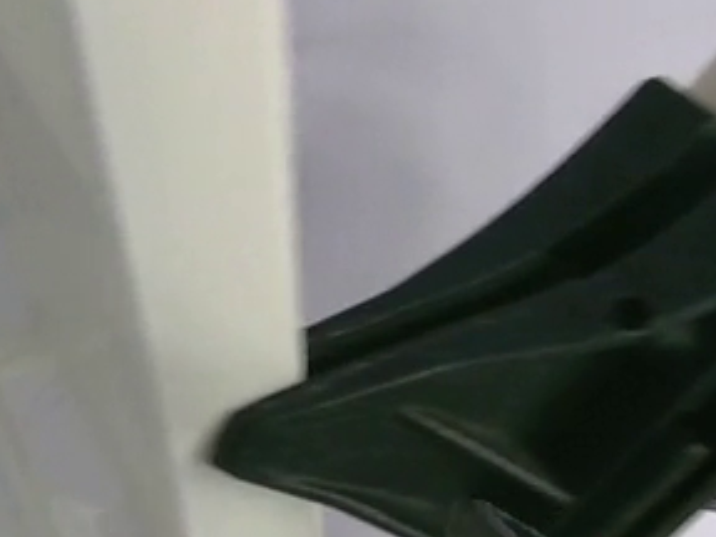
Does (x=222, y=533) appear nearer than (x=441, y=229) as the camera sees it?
Yes

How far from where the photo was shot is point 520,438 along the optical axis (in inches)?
7.97

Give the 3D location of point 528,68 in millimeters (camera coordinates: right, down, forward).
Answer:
(75, -89, 469)

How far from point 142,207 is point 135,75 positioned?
2.0 cm

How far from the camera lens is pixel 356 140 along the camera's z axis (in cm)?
46.3

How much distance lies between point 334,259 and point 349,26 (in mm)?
106

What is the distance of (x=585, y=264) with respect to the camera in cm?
20.6

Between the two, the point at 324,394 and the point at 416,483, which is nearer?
the point at 324,394

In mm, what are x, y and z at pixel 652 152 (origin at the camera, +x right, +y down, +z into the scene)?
(59, -23, 211)

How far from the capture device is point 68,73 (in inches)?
5.01

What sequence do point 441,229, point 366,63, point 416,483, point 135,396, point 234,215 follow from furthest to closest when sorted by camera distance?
1. point 441,229
2. point 366,63
3. point 416,483
4. point 135,396
5. point 234,215

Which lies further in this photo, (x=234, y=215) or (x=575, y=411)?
(x=575, y=411)

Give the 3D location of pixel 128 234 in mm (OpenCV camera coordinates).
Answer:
(-33, -5, 138)

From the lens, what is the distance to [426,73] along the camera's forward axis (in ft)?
1.509

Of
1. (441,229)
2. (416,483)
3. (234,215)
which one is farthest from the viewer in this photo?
(441,229)

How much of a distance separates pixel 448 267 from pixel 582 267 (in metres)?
0.028

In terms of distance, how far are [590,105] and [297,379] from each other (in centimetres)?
33.8

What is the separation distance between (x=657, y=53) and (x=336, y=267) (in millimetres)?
173

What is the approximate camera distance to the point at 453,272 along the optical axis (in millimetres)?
200

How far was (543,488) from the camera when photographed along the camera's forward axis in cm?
20.3

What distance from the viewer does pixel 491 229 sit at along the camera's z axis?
209 millimetres

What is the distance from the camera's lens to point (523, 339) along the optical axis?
18.7 cm
